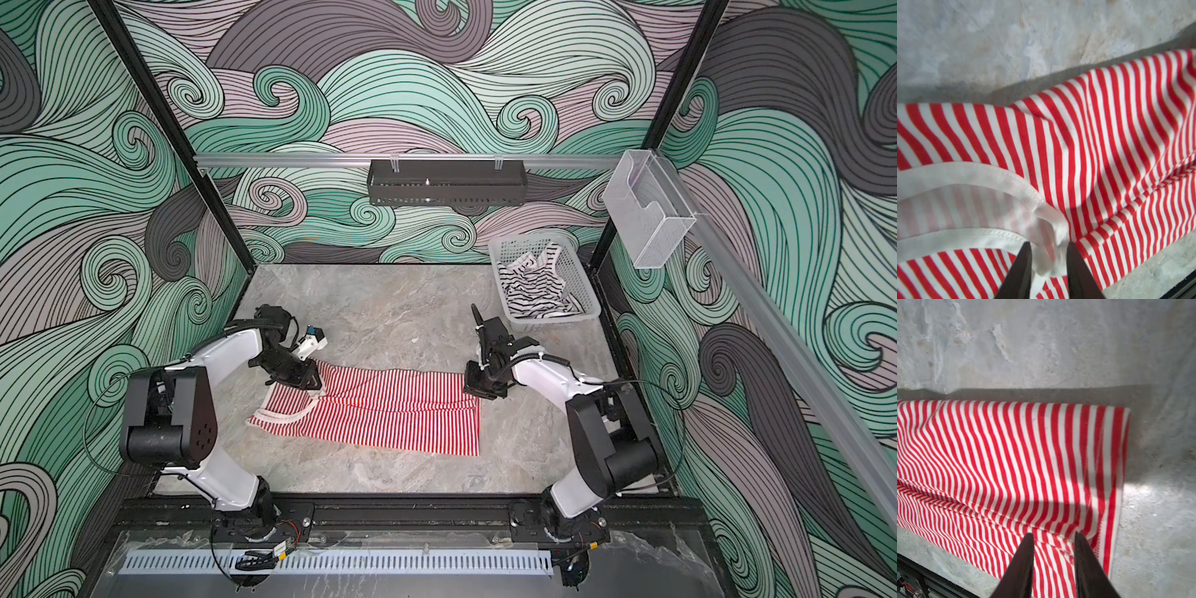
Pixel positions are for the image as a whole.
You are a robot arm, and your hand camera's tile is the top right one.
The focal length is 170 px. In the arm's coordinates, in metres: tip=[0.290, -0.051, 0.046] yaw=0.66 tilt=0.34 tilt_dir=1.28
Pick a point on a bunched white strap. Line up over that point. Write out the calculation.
Bunched white strap: at (973, 172)
Going straight down, the gripper lands at: (1038, 222)
Offset right in the picture ≈ -0.037 m
Offset up in the picture ≈ 0.037 m
Picture right, in the arm's axes = (cos(yaw), sin(yaw)) = (cos(0.66), sin(0.66)) = (0.790, 0.613)
Picture up, in the arm's axes = (-sin(yaw), cos(yaw)) = (-0.613, 0.790)
Move = offset right · picture right + offset up · picture up = -0.037 · (0.790, 0.613) + 0.037 · (-0.613, 0.790) = (-0.052, 0.007) m
New position = tip + move = (0.290, -0.051) + (-0.052, 0.007) = (0.238, -0.044) m
Distance to move = √((-0.052)² + 0.007²) = 0.052 m
Already lined up (within 0.02 m)? 0.052 ≥ 0.02, so no
